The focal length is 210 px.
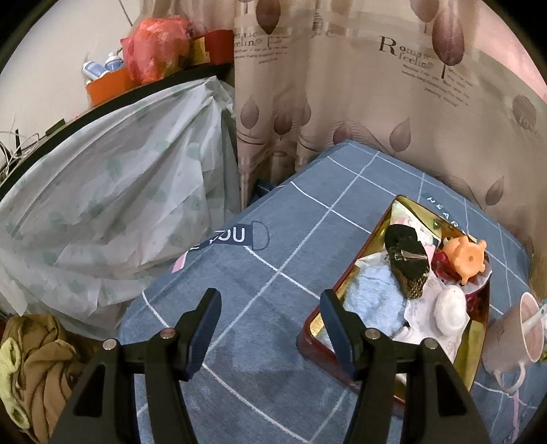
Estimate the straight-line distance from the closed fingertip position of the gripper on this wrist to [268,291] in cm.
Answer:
8.2

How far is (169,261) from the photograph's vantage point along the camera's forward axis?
631 mm

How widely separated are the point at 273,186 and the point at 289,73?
0.381m

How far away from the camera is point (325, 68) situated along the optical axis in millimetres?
339

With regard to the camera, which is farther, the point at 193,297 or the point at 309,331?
the point at 193,297

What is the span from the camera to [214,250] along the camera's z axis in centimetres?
23.0

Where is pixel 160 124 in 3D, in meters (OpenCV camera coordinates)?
(-0.294, -0.300, 0.452)

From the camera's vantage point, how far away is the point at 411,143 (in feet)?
1.208

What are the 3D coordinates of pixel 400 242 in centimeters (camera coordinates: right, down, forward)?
(12.8, 0.7, 17.7)

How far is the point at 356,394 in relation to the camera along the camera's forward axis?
0.134 m

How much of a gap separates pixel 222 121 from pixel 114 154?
0.322m

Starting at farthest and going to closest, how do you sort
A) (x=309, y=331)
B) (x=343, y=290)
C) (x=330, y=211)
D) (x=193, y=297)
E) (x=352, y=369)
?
(x=330, y=211)
(x=193, y=297)
(x=343, y=290)
(x=309, y=331)
(x=352, y=369)

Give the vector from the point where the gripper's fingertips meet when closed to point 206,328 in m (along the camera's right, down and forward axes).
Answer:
(-0.029, 0.009, -0.043)

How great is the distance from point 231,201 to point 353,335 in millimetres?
738

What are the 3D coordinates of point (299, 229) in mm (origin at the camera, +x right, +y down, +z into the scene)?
(38, -8, 263)

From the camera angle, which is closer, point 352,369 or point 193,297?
point 352,369

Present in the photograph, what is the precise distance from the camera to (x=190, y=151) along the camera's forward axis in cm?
53.1

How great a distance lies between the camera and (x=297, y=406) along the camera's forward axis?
132 mm

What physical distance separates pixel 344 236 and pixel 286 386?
190 millimetres

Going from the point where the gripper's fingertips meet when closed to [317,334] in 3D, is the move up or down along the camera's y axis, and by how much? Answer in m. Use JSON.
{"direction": "down", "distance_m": 0.045}

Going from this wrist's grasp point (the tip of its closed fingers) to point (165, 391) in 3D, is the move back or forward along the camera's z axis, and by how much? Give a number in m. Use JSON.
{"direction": "back", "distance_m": 0.086}

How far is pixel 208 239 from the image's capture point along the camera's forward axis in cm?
25.0

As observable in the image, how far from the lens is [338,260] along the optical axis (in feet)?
0.777

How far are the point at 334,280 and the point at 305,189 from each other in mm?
152

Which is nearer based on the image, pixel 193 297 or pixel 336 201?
pixel 193 297

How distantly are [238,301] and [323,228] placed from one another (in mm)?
142

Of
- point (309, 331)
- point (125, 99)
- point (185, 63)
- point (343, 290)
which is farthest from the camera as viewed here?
point (185, 63)
